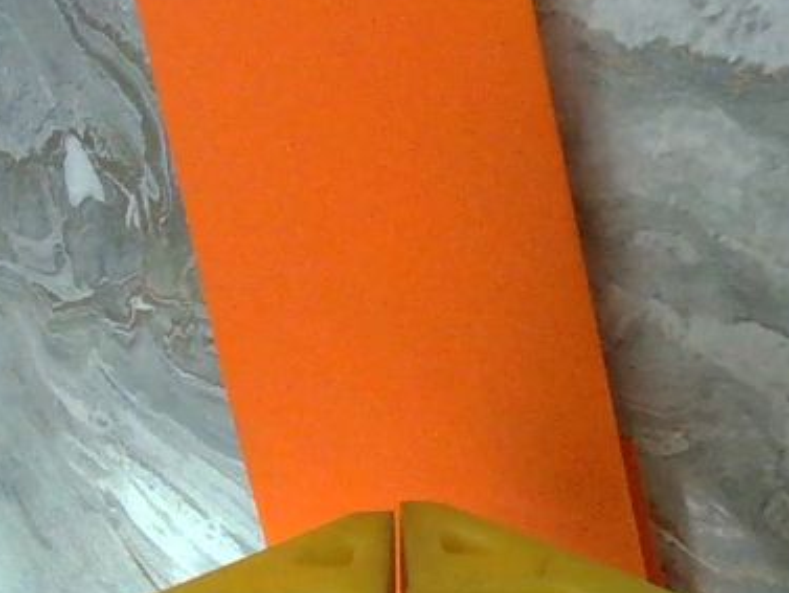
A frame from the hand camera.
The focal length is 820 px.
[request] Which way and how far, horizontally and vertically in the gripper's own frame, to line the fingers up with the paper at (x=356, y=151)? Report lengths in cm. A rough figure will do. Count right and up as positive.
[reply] [-1, 3]
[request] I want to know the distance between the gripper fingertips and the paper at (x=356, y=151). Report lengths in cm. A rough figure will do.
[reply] 6
